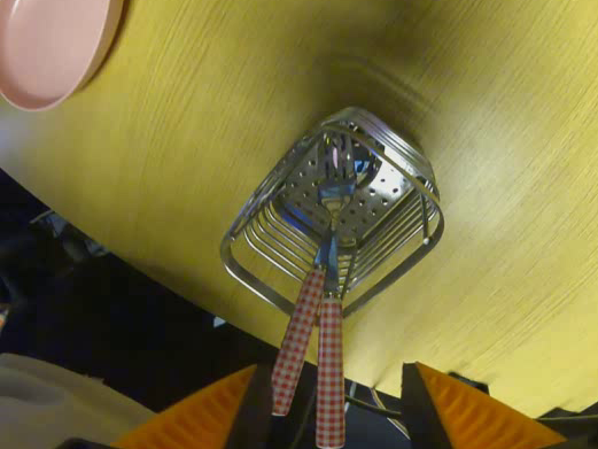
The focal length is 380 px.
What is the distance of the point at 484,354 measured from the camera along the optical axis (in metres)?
0.292

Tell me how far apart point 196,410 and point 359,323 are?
0.224 metres

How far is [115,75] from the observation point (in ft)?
0.859

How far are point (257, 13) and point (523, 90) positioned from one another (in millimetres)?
184

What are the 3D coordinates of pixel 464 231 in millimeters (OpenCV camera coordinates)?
(116, 5, 248)

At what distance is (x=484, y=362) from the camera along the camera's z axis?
297 mm

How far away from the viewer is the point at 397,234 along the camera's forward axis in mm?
256

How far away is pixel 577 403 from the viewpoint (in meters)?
0.297

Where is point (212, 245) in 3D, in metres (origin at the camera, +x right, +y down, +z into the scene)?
(-0.073, 0.020, 0.310)

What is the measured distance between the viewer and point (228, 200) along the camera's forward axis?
286 mm

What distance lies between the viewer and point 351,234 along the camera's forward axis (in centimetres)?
26.5

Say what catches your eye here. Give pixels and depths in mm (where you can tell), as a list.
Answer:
- fork [297,343]
- yellow table [548,179]: 214 mm
- spoon [331,373]

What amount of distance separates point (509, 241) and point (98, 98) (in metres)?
0.357

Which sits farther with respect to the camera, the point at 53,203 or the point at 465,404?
the point at 53,203

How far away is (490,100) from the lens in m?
0.204

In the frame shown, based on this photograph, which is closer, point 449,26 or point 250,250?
point 449,26

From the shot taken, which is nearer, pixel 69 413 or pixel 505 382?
pixel 69 413

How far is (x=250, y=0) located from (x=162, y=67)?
87 mm
